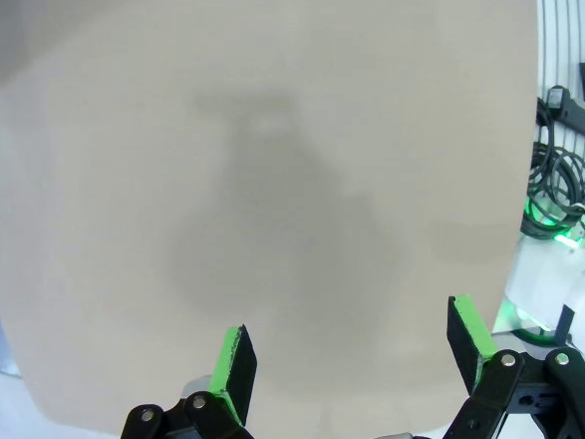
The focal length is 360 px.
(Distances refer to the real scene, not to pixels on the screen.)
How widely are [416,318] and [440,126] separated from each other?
0.655 feet

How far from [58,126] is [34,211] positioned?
0.089 metres

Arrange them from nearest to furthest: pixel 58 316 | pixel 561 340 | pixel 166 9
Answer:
pixel 166 9, pixel 58 316, pixel 561 340

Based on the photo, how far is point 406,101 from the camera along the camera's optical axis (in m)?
0.297

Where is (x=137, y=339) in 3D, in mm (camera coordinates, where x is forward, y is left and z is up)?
(342, 163, -126)

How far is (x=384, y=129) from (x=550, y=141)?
1.073 ft

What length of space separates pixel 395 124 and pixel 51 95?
31.3 centimetres

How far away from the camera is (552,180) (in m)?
0.438

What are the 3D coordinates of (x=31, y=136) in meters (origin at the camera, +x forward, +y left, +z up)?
(0.273, 0.246, 0.080)

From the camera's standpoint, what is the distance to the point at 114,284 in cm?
32.2

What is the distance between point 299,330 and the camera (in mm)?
353

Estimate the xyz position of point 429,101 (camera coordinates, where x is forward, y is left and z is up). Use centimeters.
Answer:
(29.8, -12.3, 10.6)

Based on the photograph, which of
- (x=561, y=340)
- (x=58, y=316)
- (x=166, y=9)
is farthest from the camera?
(x=561, y=340)

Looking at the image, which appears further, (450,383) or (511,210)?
(450,383)

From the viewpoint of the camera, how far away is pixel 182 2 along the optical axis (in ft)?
0.840

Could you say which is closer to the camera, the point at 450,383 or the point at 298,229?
the point at 298,229

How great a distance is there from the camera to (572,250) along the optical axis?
408mm

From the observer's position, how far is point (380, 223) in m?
0.328

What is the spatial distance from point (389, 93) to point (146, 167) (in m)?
0.220

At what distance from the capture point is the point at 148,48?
26.5cm

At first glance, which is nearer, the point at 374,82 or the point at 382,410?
the point at 374,82

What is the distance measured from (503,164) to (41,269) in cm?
48.8

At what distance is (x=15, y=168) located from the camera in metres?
0.279
